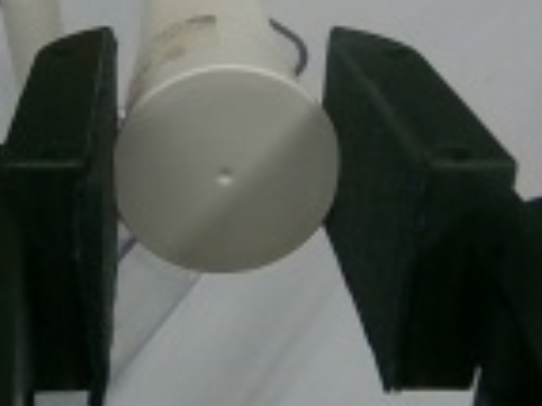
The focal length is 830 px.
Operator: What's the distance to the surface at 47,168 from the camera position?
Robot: 2.9 inches.
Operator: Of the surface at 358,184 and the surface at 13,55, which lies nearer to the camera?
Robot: The surface at 358,184.
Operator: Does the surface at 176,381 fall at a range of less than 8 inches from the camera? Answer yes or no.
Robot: No.
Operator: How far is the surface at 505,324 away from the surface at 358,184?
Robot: 0.9 inches.
